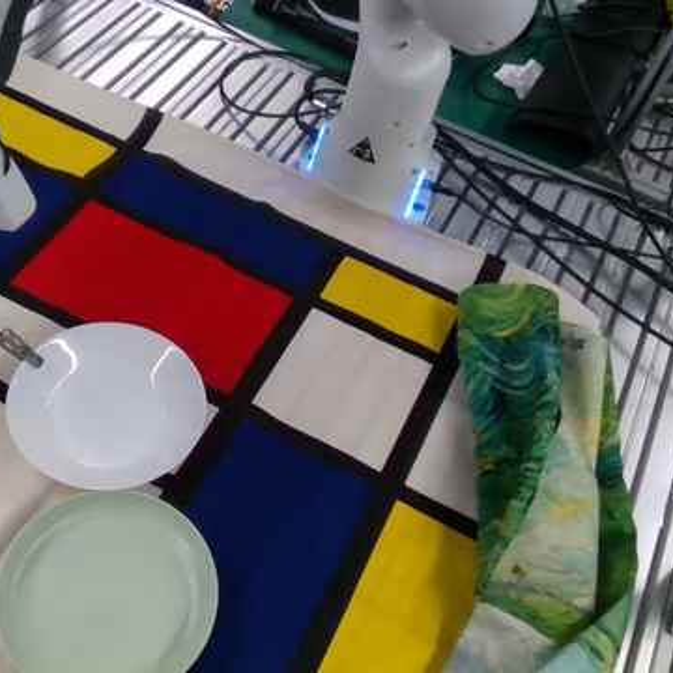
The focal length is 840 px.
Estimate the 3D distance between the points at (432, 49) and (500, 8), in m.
0.15
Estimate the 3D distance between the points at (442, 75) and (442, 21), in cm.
13.0
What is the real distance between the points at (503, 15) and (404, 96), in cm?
16.9
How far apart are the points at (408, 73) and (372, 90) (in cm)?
4.6
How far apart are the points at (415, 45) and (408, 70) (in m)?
0.03
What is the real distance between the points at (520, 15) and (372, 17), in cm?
17.6
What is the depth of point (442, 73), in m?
0.97
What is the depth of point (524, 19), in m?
0.84
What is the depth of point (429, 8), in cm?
85.0
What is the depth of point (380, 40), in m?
0.95
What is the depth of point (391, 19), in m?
0.95
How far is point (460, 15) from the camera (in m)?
0.82
